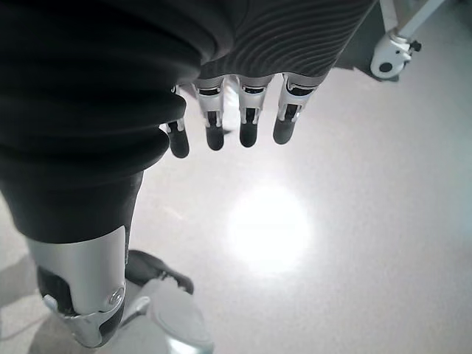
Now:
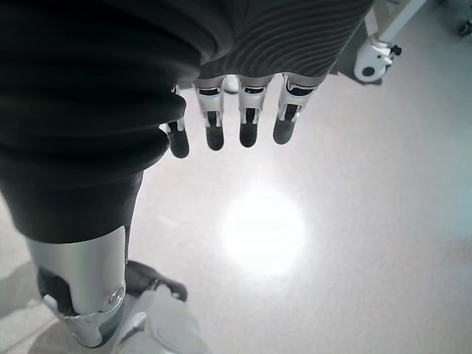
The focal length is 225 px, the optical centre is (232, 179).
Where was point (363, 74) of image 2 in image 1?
[380, 70]
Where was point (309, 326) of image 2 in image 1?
[316, 325]
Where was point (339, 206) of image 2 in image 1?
[350, 205]
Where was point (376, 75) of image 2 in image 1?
[393, 71]
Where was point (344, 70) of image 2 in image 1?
[360, 65]
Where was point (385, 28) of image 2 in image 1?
[405, 22]
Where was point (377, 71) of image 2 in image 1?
[395, 68]
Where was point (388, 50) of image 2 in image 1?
[407, 45]
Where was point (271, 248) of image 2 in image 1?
[280, 245]
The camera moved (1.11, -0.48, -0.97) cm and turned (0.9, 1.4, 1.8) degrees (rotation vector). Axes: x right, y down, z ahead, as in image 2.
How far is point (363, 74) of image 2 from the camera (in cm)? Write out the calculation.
Same point in image 1: (380, 70)
Lens distortion: small
Corrected for the turn = (380, 70) rotated by (-0.9, -1.4, -1.8) degrees = (368, 72)
Parallax in x = 368 - 363 = 5 px, too small to triangulate
Depth ≈ 80.0 cm
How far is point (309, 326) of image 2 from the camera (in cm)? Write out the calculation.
Same point in image 1: (316, 325)
Lens distortion: small
Corrected for the turn = (316, 325) rotated by (-0.9, -1.4, -1.8) degrees = (315, 326)
Parallax in x = 315 - 309 = 6 px, too small to triangulate
Depth ≈ 54.5 cm
